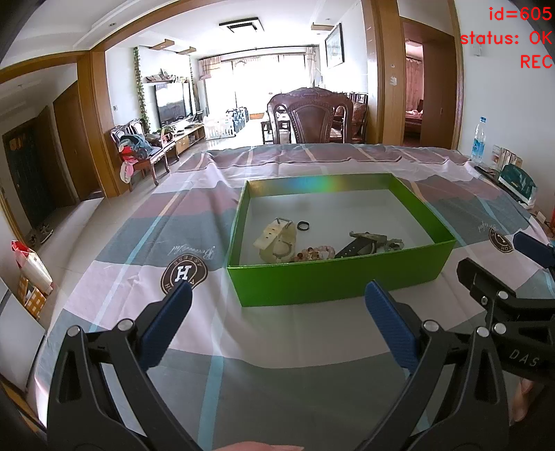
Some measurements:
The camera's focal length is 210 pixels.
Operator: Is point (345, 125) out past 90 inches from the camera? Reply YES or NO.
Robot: NO
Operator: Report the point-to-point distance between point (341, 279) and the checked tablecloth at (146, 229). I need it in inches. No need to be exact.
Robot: around 16 inches
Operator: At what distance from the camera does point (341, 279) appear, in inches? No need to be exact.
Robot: around 8 inches
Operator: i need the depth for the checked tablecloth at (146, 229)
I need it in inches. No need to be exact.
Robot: around 16 inches
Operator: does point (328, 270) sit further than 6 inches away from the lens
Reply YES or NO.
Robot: YES
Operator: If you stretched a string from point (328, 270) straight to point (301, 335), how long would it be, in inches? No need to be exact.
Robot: around 3 inches
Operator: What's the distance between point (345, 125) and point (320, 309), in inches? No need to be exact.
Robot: around 40 inches
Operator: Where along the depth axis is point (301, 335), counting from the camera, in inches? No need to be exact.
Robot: around 8 inches
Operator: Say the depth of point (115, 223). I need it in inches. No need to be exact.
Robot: around 75 inches
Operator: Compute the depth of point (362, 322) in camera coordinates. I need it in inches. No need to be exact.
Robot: around 8 inches
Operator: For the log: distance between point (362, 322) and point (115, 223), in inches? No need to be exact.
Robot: around 101 inches
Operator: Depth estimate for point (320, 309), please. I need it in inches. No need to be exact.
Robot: around 9 inches
